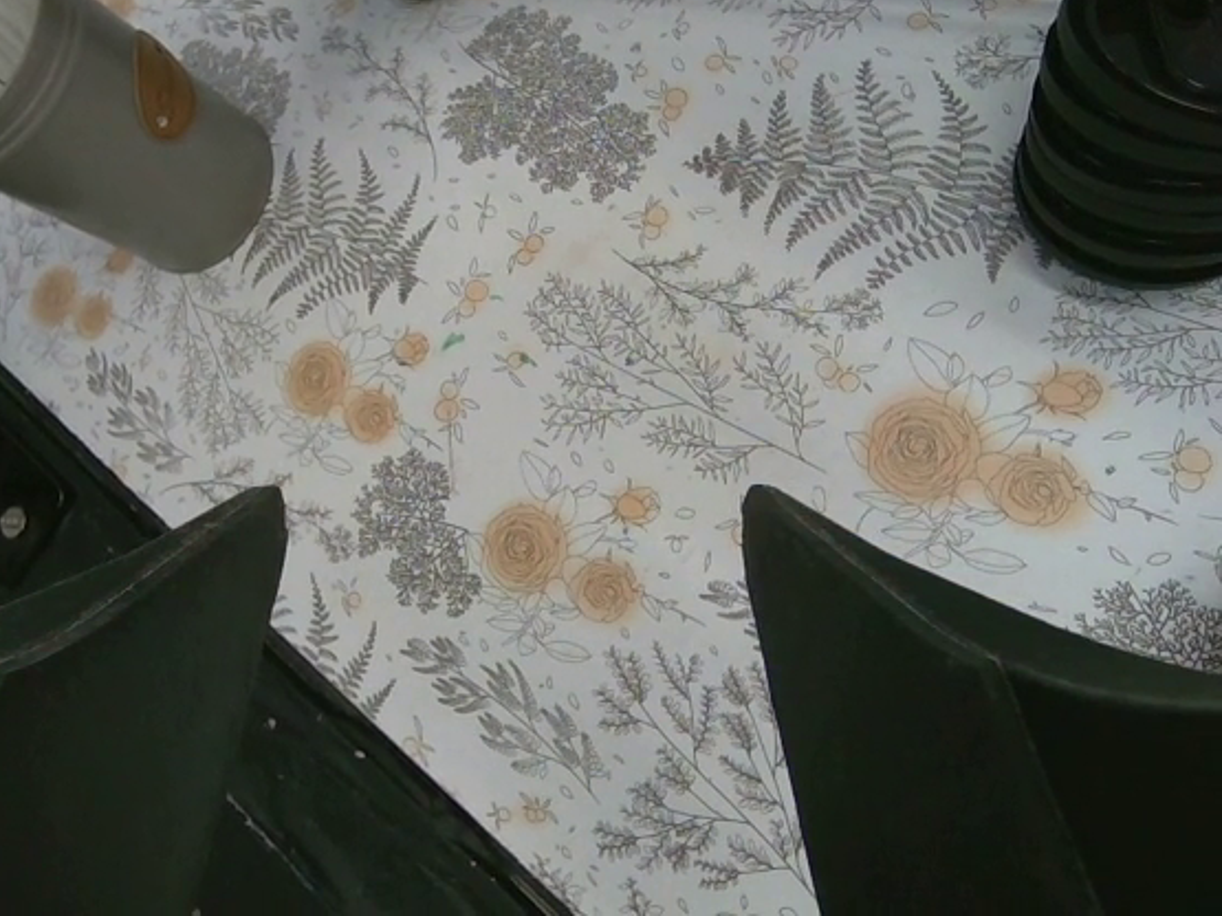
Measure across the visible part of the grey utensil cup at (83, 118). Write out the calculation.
True size ≈ 9.8 cm
Opposite edges: (23, 199), (146, 35)
Size in the image = √((146 − 23)² + (199 − 35)²) = 205 px
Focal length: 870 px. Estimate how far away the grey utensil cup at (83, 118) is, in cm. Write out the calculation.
Distance from the camera = focal length × true size / size in the image = 870 × 9.8 / 205 = 41.6 cm
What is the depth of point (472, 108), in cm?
45.3
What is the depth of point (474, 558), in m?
0.40
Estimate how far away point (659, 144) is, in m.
0.41
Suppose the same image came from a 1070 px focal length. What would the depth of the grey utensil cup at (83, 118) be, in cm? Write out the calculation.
Distance from the camera = focal length × true size / size in the image = 1070 × 9.8 / 205 = 51.2 cm
